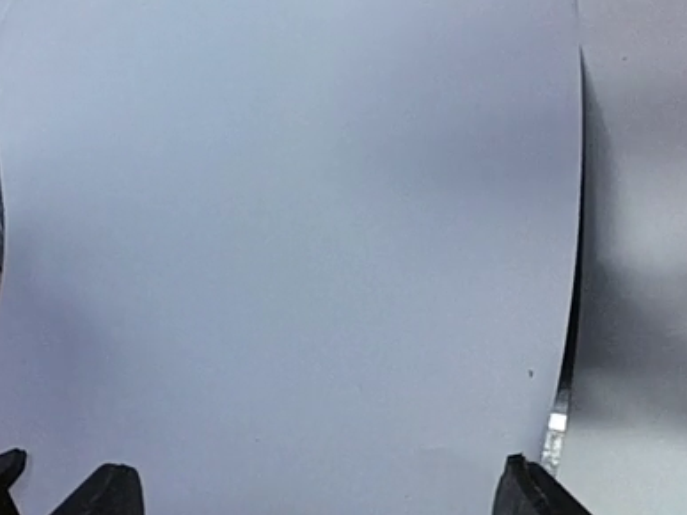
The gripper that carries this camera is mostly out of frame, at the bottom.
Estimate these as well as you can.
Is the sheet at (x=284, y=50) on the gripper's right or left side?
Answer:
left
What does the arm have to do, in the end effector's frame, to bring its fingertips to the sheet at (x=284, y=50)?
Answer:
1.0 centimeters to the left, 5.0 centimeters up and 10.8 centimeters forward
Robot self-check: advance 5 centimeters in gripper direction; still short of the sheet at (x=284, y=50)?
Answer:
yes
